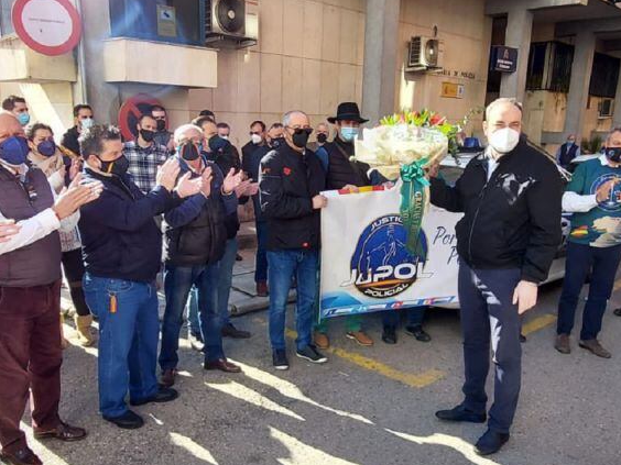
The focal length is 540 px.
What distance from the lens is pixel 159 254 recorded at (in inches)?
136

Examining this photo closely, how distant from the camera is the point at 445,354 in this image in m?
4.99

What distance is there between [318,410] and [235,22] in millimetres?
7305

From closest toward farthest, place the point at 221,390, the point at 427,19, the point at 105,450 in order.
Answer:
the point at 105,450 < the point at 221,390 < the point at 427,19

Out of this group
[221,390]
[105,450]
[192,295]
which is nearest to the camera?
[105,450]

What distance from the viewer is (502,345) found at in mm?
3563

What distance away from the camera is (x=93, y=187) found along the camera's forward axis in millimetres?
2664

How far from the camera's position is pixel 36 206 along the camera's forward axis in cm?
286

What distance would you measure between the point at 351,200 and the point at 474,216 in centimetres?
137

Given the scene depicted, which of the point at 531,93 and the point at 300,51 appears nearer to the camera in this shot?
the point at 300,51

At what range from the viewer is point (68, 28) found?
7151 millimetres

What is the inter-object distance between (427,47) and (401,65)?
2.24 feet

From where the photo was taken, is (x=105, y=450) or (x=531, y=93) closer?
(x=105, y=450)

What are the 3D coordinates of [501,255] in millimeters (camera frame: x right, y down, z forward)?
(1126, 145, 3529)

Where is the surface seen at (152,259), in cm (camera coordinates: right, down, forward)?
(-102, 18, 339)

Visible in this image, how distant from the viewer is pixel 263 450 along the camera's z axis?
3.34 m

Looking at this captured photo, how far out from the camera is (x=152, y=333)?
11.9 ft

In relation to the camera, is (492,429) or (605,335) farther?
(605,335)

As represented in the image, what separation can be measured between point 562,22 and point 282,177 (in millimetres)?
18391

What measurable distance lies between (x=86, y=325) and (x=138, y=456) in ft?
6.36

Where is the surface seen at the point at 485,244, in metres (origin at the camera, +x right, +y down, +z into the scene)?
(1.03, 0.08, 3.54)

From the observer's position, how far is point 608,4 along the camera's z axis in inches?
673

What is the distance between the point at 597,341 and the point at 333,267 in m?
2.62
